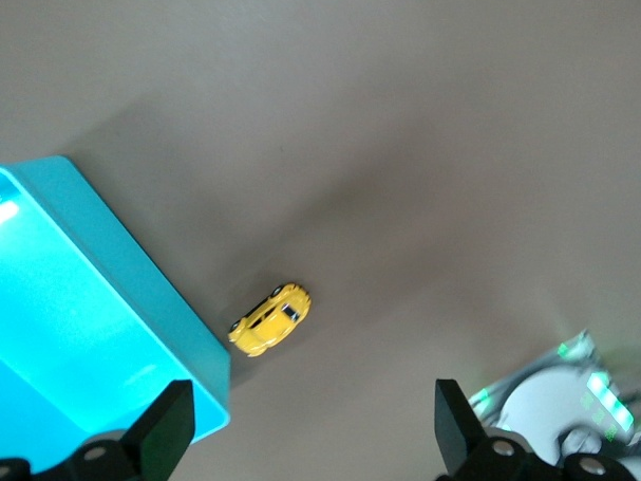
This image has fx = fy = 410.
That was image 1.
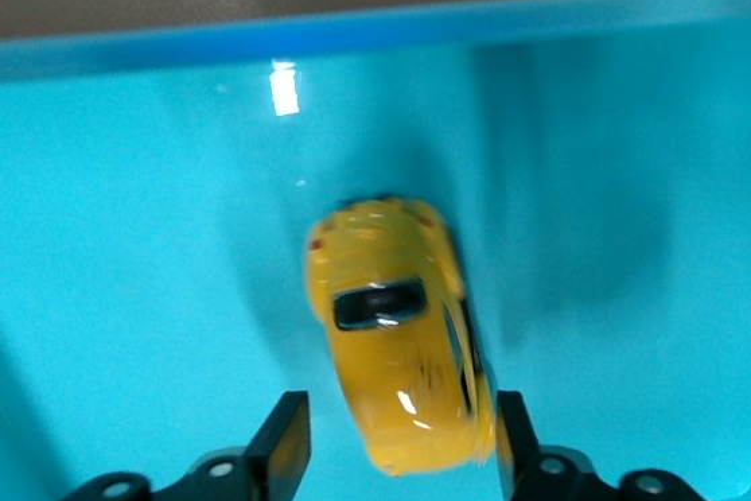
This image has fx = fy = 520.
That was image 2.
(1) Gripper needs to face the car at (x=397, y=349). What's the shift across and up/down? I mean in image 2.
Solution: Slide 0 mm to the left and 25 mm up.
